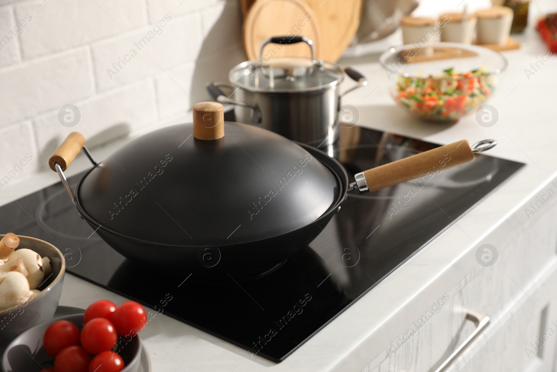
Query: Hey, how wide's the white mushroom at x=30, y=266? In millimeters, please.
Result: 45 mm.
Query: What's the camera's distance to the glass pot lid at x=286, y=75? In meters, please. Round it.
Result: 1.43 m.
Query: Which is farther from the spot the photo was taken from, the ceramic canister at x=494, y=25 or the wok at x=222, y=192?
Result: The ceramic canister.
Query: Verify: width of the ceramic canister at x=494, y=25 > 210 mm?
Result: No.
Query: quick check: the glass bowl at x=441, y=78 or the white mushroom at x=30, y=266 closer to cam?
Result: The white mushroom.
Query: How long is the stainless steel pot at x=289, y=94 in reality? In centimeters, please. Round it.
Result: 26 cm.
